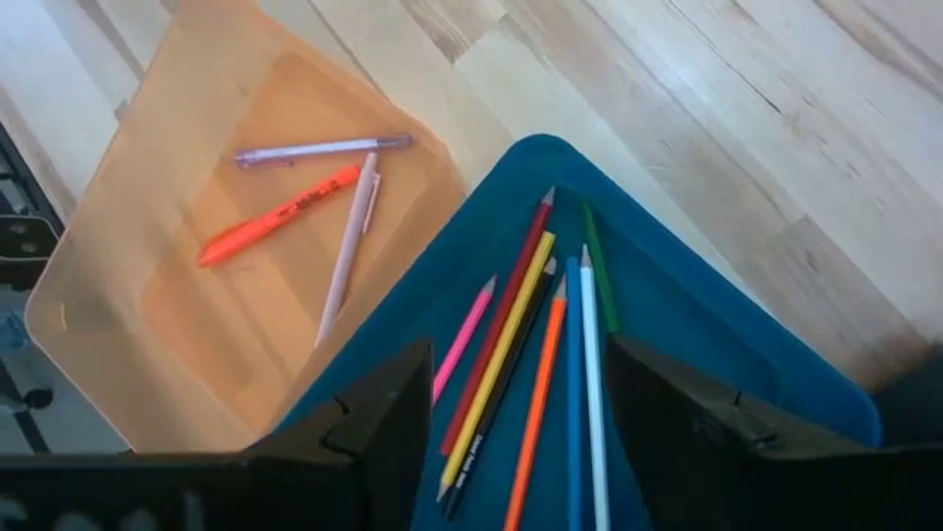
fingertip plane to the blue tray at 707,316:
132 millimetres
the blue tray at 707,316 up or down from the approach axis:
down
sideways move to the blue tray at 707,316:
right 115 millimetres
